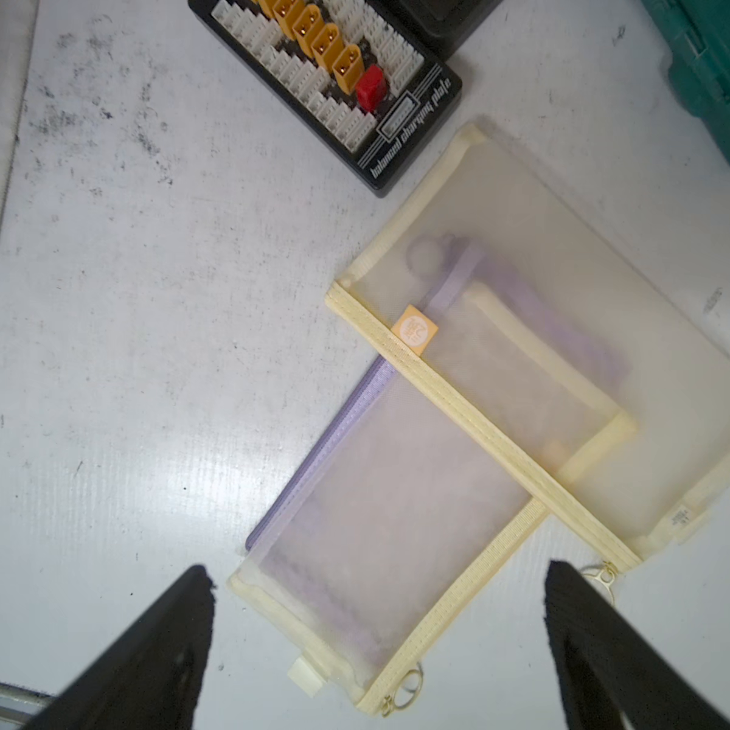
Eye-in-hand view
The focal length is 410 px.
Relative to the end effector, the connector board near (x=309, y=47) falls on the left.
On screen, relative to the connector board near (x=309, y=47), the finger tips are lower.
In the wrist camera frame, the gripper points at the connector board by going up.
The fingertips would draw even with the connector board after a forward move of 19.6 centimeters.
